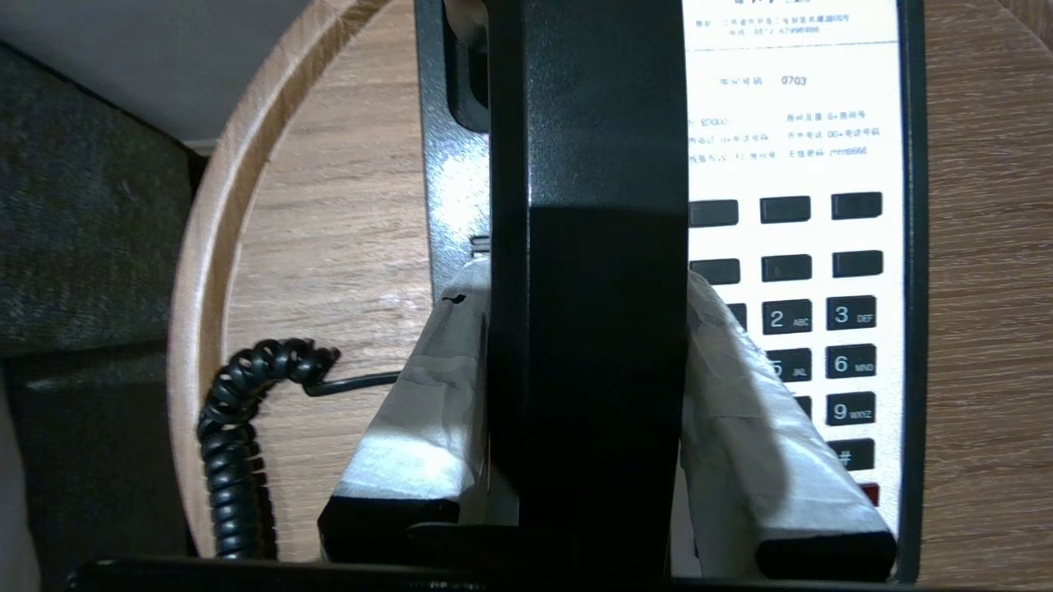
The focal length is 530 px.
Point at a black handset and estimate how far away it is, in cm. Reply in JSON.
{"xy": [588, 205], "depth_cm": 9.0}
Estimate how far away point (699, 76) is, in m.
0.185
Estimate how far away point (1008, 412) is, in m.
0.219
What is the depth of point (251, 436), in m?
0.202
